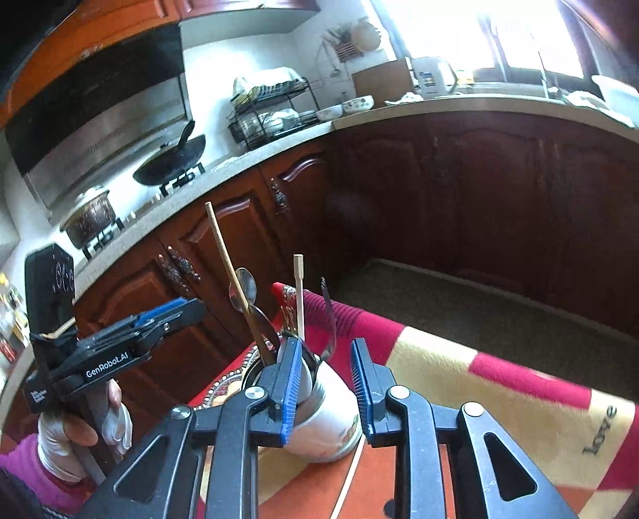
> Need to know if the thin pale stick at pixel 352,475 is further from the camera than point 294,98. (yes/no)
no
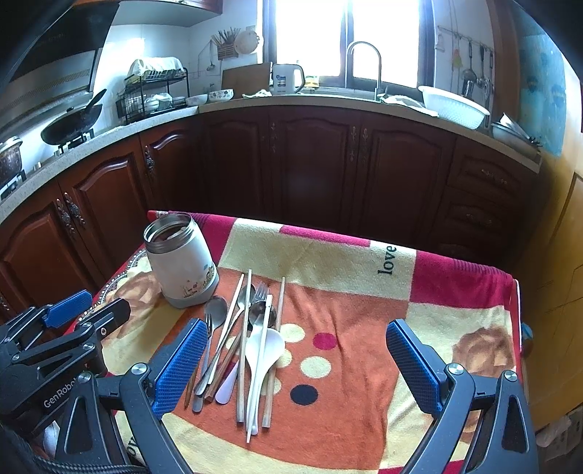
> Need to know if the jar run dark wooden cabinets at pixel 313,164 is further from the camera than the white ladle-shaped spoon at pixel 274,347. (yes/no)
yes
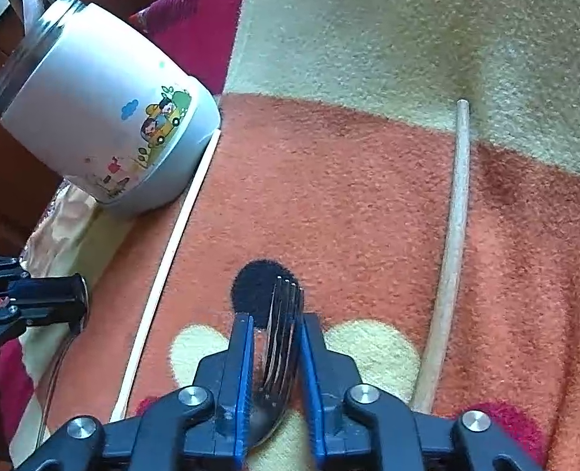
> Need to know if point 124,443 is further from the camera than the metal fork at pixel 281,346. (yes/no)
no
